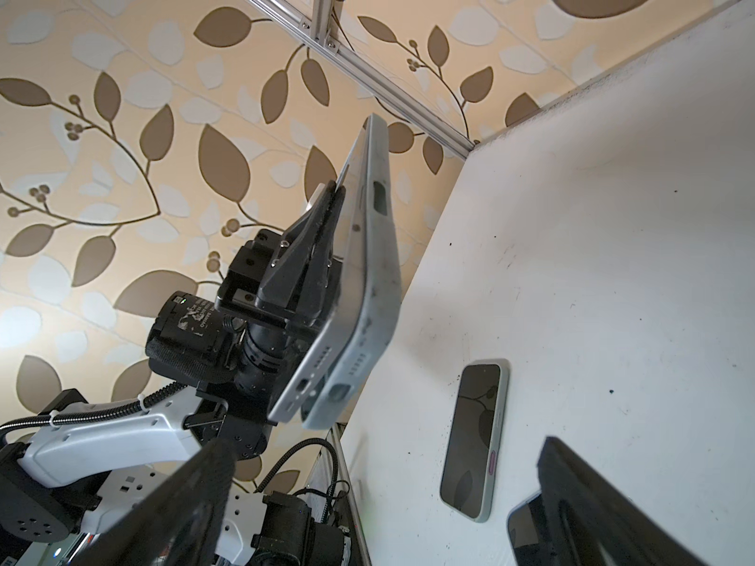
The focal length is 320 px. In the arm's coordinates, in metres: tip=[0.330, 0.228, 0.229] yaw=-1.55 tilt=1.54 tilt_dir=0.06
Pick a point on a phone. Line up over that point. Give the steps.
Phone: at (297, 392)
Going straight down, the gripper lands: below the picture
Offset right in the picture ≈ -0.006 m
Offset up in the picture ≈ 0.013 m
Picture right, in the arm's axes = (cos(yaw), sin(yaw)) = (cos(-1.55), sin(-1.55)) = (0.021, -1.000)
Picture up, in the arm's axes = (-sin(yaw), cos(yaw)) = (1.000, 0.021)
Move = offset right * picture right + offset up * picture up = -0.006 * (0.021, -1.000) + 0.013 * (1.000, 0.021) = (0.013, 0.006) m
Goal = tip + move = (0.330, 0.228) + (0.013, 0.006) = (0.343, 0.234) m
Distance to move = sqrt(0.013^2 + 0.006^2) = 0.014 m
Lined up to begin with (within 0.02 m)? 0.014 < 0.02, so yes
